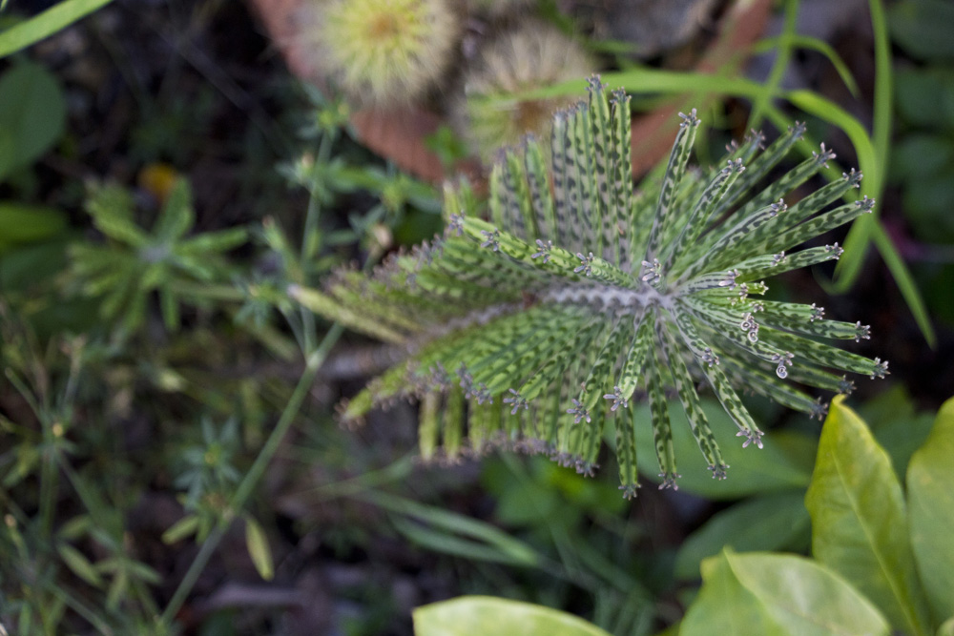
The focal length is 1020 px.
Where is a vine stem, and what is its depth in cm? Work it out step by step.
Location: (251, 474)
Edge pixels: (165, 625), (340, 325)
Size in pixels = sqrt((340 - 165)^2 + (625 - 325)^2) = 347 px
Actual size: about 18.2 cm
Depth = focal length * actual size / size in pixels = 1020 * 18.2 / 347 = 53.5 cm
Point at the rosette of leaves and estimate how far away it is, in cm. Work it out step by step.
Location: (606, 298)
Edge pixels: (305, 303), (839, 251)
Size in pixels = sqrt((839 - 305)^2 + (303 - 251)^2) = 537 px
Actual size: about 20.1 cm
Depth = focal length * actual size / size in pixels = 1020 * 20.1 / 537 = 38.2 cm
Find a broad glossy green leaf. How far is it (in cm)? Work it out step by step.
Location: (738, 459)
Edge pixels: (637, 432), (807, 483)
Size in pixels = sqrt((807 - 637)^2 + (483 - 432)^2) = 177 px
Actual size: about 9.6 cm
Depth = focal length * actual size / size in pixels = 1020 * 9.6 / 177 = 55.3 cm
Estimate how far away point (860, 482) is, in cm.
43.9
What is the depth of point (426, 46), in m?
0.50
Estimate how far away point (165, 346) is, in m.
0.62
